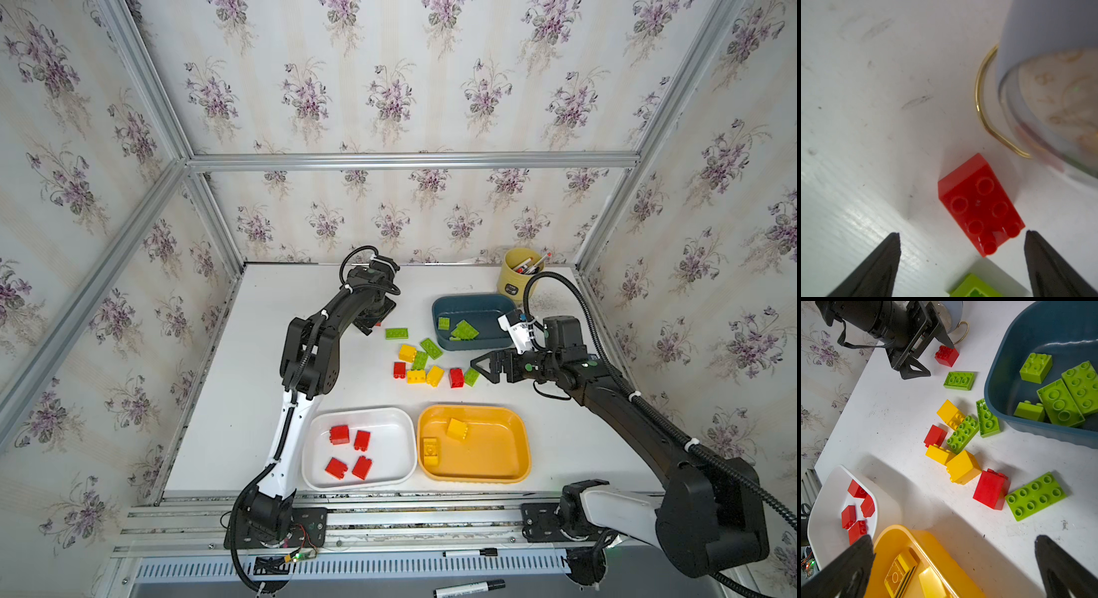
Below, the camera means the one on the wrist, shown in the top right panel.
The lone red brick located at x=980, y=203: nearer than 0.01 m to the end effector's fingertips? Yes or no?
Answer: no
